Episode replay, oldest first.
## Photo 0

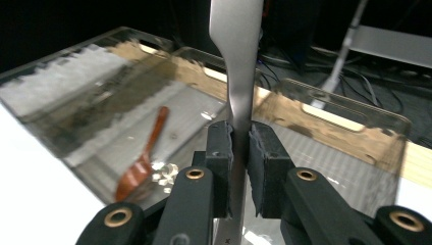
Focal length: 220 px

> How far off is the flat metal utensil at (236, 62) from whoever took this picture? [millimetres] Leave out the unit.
87
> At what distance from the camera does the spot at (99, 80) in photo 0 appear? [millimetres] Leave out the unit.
462
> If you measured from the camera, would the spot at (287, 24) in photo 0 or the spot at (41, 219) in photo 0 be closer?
spot at (41, 219) in photo 0
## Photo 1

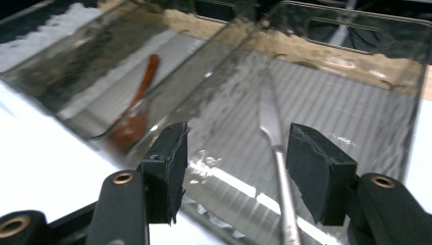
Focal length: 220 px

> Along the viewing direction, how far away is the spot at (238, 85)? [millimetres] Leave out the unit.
259
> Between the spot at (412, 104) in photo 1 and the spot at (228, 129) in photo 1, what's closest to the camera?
spot at (412, 104) in photo 1
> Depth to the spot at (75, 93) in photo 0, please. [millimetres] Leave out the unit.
433
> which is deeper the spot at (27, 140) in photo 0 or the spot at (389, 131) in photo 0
spot at (27, 140) in photo 0
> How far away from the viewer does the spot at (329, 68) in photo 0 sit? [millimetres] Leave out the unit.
1689
